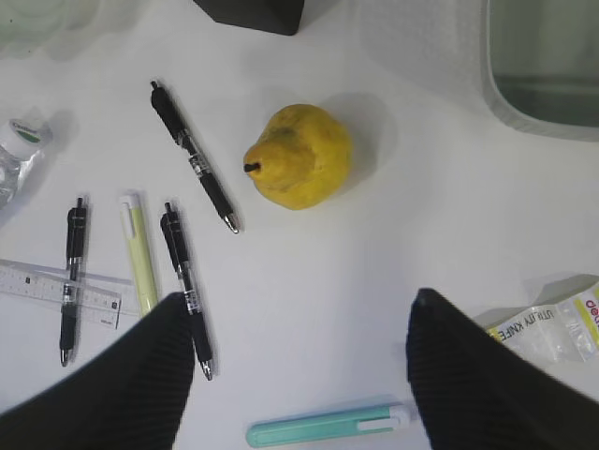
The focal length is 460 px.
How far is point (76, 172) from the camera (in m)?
0.416
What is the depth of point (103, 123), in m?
0.409
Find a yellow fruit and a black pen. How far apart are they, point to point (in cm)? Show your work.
Yellow fruit: pixel (298, 163), depth ≈ 28.9 cm
Black pen: pixel (163, 103), depth ≈ 38.4 cm
Offset across the image ≈ 12.7 cm
Depth offset = 38.4 − 28.9 = 9.5 cm
Distance = √(offset across the image² + depth offset²) = √(12.7² + 9.5²) = 15.9 cm
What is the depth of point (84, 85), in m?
0.415
